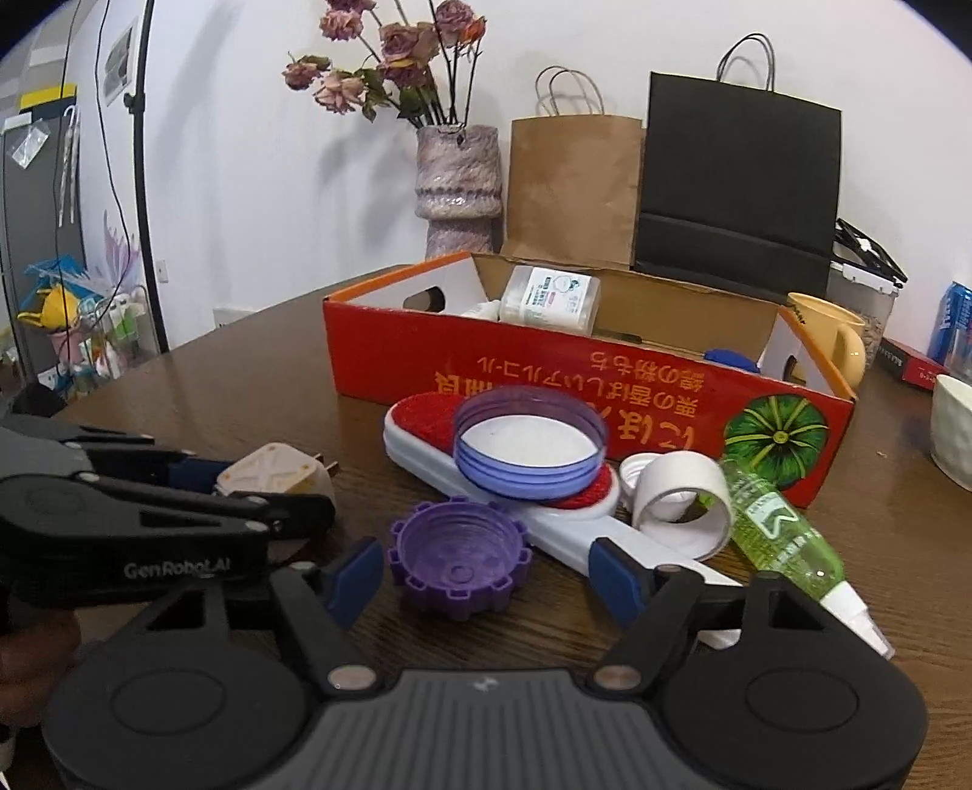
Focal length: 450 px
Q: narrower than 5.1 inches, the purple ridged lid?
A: Yes
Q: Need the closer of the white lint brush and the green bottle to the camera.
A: green bottle
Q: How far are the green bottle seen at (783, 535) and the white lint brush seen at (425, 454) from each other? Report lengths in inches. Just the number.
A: 6.6
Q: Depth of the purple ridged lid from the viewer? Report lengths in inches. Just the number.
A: 6.6
